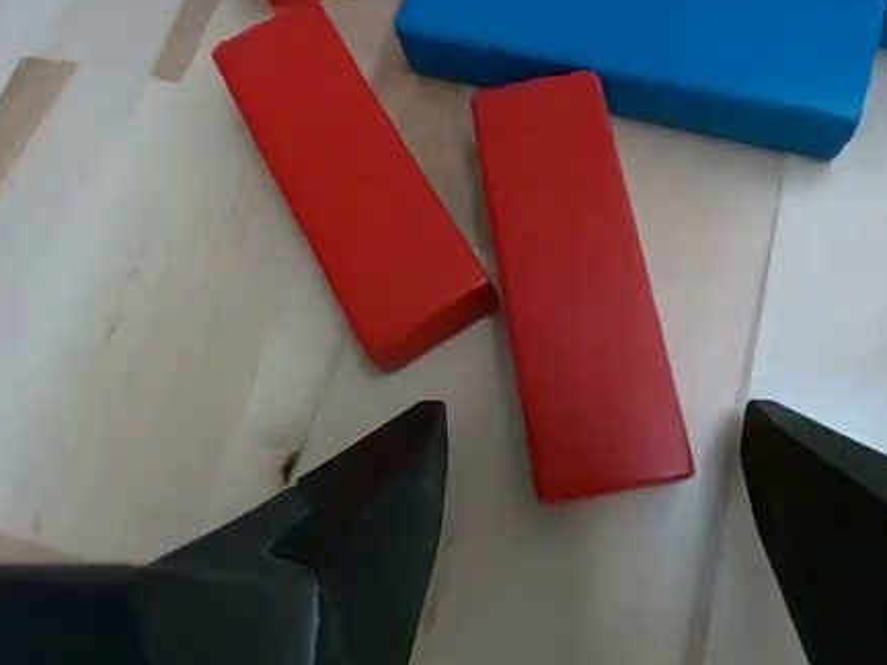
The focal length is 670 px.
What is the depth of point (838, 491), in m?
0.076
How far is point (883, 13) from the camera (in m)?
0.127
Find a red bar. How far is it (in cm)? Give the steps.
Pixel: (606, 427)
Opposite edges: (504, 300), (645, 272)
Size in the image = sqrt((645 - 504)**2 + (300 - 272)**2) = 144 px
Real size ~ 2.4 cm
Depth = focal length * real size / size in the image = 670 * 2.4 / 144 = 11.2 cm
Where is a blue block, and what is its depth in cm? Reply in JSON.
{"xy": [729, 50], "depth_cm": 12.3}
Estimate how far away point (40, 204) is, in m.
0.144
